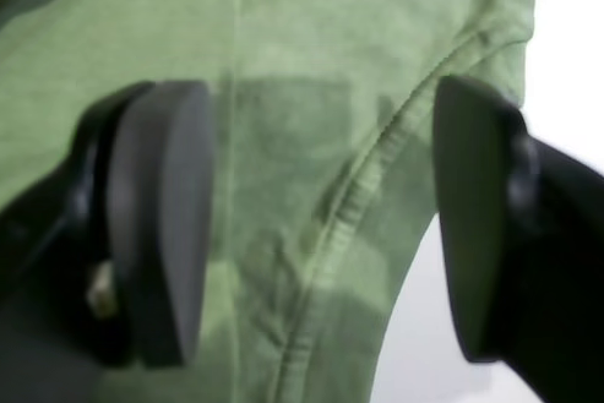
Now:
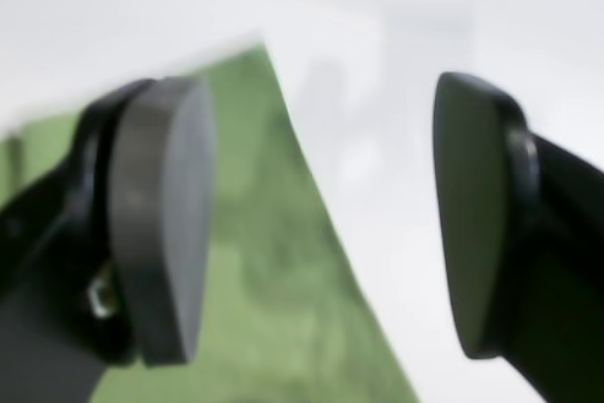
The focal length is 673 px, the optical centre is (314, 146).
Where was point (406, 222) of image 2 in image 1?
out of view
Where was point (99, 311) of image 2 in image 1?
on the gripper
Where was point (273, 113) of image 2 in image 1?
out of view
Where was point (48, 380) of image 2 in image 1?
on the gripper
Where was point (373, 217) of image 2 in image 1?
out of view
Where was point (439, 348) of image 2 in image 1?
out of view
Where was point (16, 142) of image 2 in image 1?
out of view
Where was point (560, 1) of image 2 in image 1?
out of view
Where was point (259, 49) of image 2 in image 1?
out of view
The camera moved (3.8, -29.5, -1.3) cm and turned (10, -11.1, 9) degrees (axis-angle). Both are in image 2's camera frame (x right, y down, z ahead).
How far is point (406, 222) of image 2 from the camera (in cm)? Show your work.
Same point in image 1: out of view, so can't triangulate
Depth by eye ≈ 28.6 cm
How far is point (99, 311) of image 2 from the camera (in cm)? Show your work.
Same point in image 1: it moves with the camera, so can't triangulate
Depth by eye ≈ 9.1 cm
